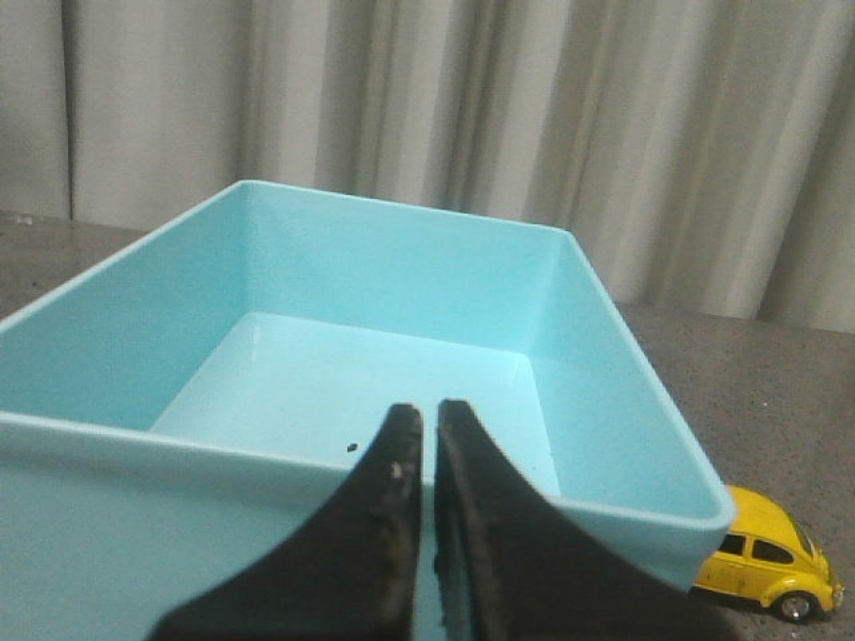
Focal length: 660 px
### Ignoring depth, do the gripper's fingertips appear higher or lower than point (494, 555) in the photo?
higher

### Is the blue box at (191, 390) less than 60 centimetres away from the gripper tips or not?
yep

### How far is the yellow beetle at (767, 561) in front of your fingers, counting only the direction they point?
139 millimetres

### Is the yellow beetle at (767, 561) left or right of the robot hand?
right

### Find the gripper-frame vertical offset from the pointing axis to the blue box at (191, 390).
117 millimetres down

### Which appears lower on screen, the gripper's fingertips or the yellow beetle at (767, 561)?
the yellow beetle at (767, 561)

